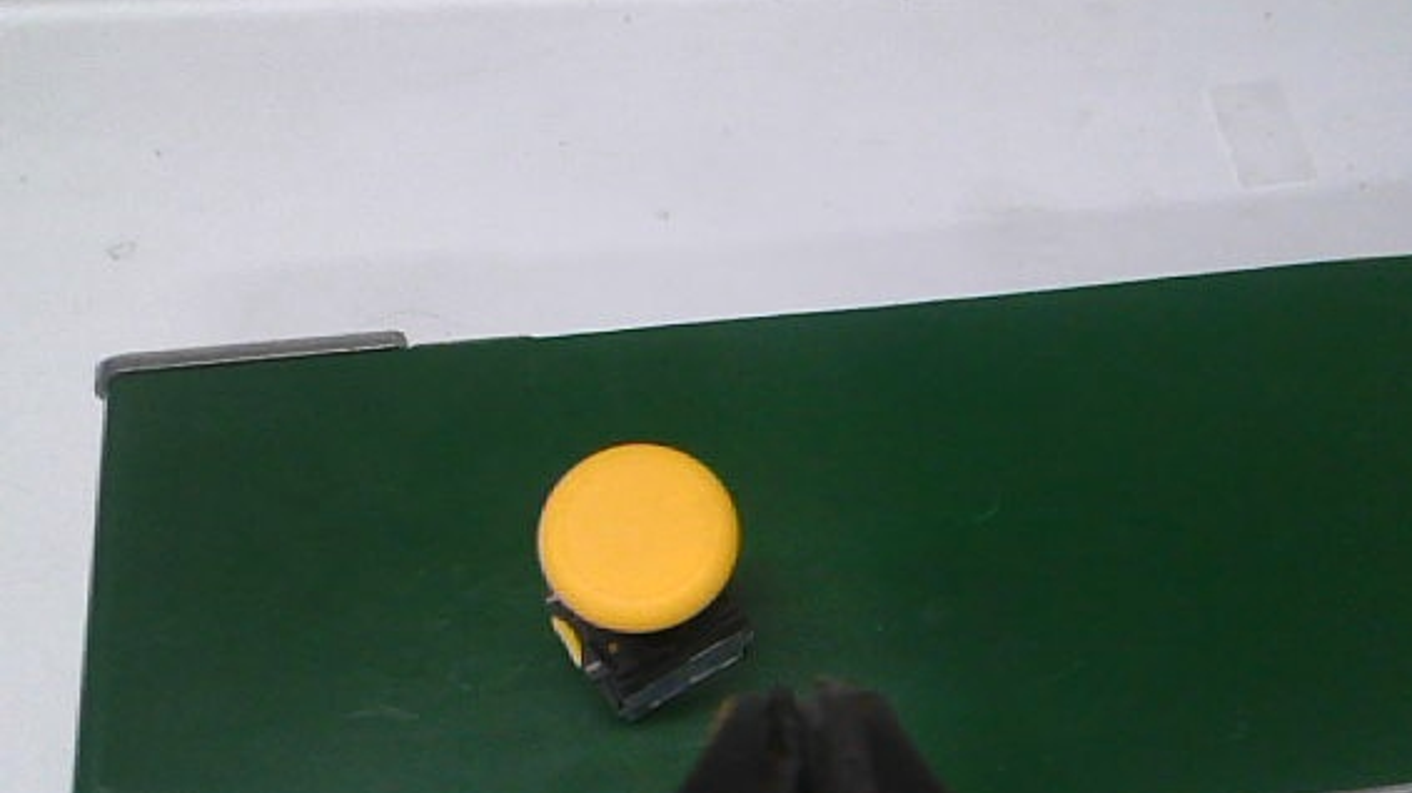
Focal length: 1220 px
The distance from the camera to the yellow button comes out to 24.8 centimetres.
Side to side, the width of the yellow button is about 4.0 centimetres.
